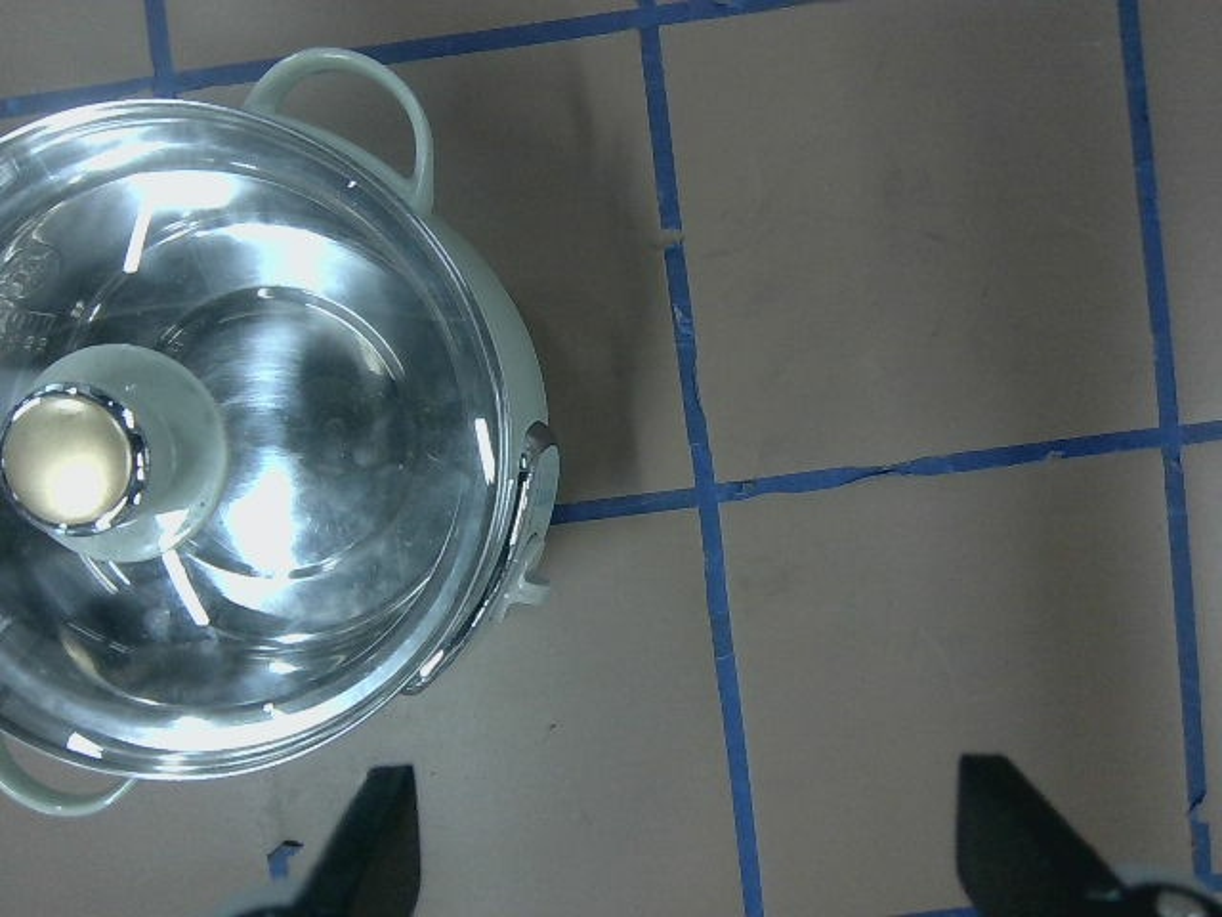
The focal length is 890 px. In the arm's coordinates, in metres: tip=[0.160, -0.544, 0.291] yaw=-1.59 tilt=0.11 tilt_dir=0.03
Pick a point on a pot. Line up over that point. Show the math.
Pot: pixel (281, 467)
Going straight down, the gripper lands at: (644, 570)
Error right in the picture ≈ -0.146 m
Error up in the picture ≈ 0.057 m
Picture right, in the arm's axes = (cos(yaw), sin(yaw)) = (cos(-1.59), sin(-1.59)) = (-0.019, -1.000)
Picture up, in the arm's axes = (-sin(yaw), cos(yaw)) = (1.000, -0.019)
Move = error right × picture right + error up × picture up = -0.146 × (-0.019, -1.000) + 0.057 × (1.000, -0.019) = (0.060, 0.145) m
New position = tip + move = (0.160, -0.544) + (0.060, 0.145) = (0.220, -0.399) m
Length of the move = √(0.060² + 0.145²) = 0.157 m
Lined up before the move (within 0.02 m)? 0.157 ≥ 0.02, so no
